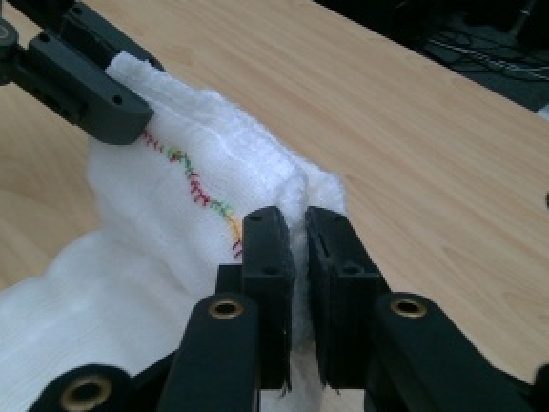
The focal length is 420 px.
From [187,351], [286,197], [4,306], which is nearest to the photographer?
[187,351]

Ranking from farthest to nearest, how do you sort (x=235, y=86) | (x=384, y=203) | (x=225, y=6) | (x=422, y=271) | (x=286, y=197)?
1. (x=225, y=6)
2. (x=235, y=86)
3. (x=384, y=203)
4. (x=422, y=271)
5. (x=286, y=197)

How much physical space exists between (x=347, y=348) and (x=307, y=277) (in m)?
0.021

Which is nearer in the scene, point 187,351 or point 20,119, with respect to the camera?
point 187,351

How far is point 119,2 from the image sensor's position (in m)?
0.413

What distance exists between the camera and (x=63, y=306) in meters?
0.196

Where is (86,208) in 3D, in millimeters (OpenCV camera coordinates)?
(-111, 2, 241)

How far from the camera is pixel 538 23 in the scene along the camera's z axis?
5.874ft

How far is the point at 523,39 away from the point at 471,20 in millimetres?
244

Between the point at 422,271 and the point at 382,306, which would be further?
the point at 422,271

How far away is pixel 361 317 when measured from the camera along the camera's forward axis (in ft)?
0.247

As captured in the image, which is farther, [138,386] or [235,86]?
[235,86]

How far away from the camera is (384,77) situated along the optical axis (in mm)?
366

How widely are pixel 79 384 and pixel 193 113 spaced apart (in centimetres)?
8.1

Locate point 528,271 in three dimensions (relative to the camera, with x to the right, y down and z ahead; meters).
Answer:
(0.147, 0.038, 0.243)

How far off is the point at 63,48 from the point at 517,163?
11.90 inches

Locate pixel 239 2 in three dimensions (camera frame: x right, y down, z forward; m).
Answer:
(-0.037, -0.214, 0.437)

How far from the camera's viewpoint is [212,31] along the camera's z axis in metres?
0.393

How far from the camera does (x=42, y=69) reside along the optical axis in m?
0.124

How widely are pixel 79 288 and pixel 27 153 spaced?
0.119 metres

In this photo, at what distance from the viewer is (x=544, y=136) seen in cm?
33.2

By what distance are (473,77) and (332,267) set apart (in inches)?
72.34

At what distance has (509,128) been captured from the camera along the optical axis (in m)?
0.334
